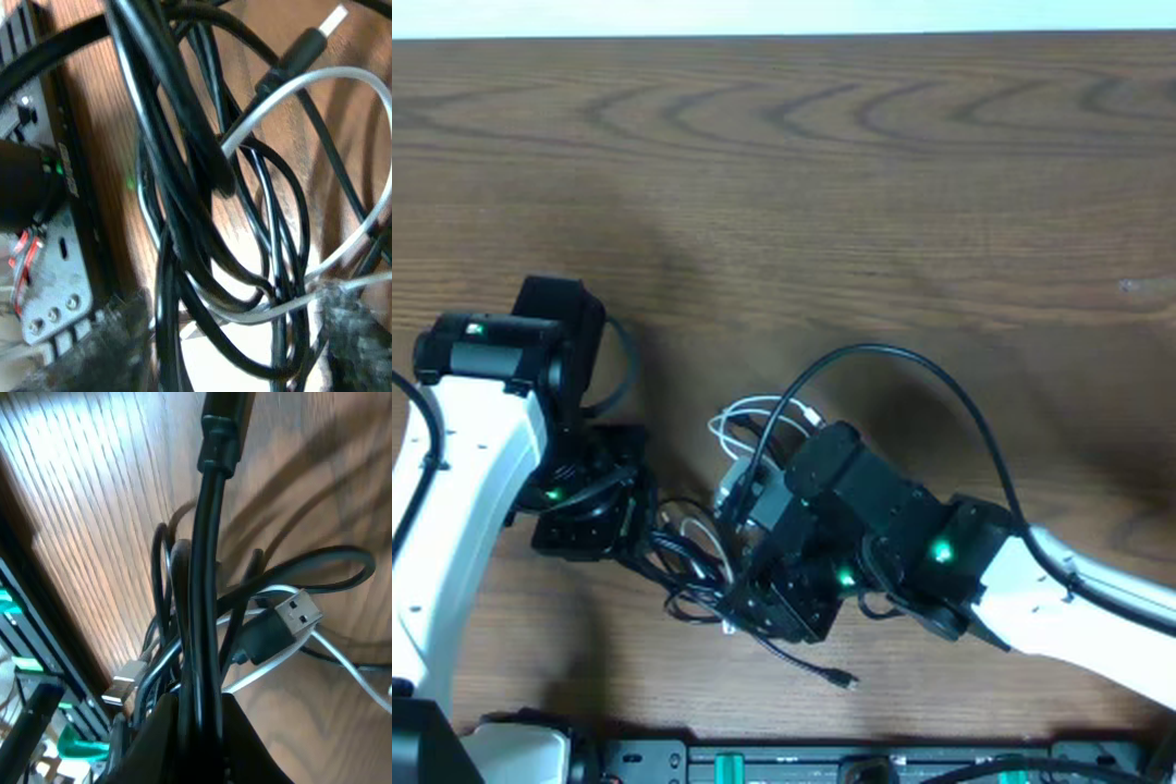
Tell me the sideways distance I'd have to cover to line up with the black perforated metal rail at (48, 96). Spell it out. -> six inches left
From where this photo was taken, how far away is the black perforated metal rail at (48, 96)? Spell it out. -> eleven inches
